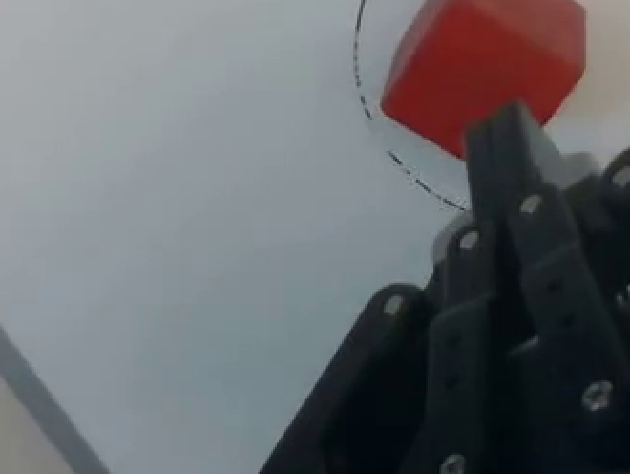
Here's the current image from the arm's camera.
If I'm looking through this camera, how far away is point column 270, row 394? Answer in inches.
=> 21.2
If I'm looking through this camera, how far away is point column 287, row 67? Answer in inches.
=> 17.2
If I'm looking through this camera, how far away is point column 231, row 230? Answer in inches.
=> 19.1
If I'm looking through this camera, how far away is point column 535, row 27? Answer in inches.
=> 14.1
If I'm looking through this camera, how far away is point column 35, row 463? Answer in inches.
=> 23.6
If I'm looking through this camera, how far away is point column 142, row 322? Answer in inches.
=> 20.7
